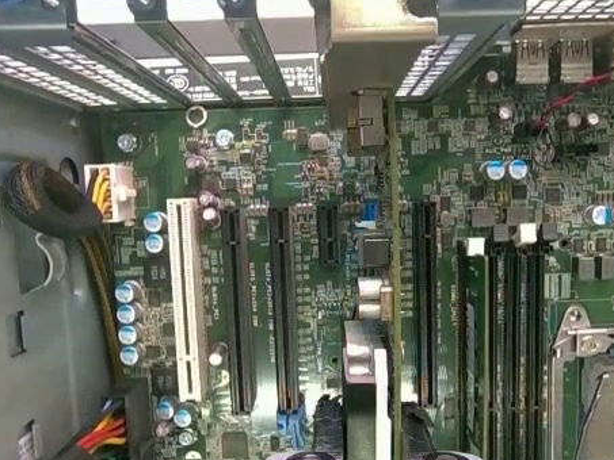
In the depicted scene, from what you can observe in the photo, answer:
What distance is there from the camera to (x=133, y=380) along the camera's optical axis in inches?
9.20

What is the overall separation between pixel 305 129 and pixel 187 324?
9.6cm

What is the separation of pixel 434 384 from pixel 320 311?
0.196 feet

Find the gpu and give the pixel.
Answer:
[367,390]

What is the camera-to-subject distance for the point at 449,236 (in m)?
0.230

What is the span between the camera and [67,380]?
0.685ft

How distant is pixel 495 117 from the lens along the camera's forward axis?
224mm

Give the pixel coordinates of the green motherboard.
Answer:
(316, 181)

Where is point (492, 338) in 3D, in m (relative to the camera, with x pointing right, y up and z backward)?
(0.082, -0.048, -0.229)

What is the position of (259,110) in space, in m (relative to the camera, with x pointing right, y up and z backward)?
(-0.020, 0.051, -0.232)

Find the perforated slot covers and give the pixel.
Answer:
(31, 71)

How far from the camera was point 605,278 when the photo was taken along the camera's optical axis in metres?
0.220

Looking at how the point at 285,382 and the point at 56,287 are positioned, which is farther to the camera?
the point at 285,382

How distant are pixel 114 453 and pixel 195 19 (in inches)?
6.84

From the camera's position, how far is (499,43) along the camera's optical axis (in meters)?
0.198

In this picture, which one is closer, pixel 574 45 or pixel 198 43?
pixel 198 43

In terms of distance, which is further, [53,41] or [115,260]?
[115,260]

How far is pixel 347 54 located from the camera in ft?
0.418

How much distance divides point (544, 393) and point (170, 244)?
176mm

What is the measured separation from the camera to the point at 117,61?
0.159 meters
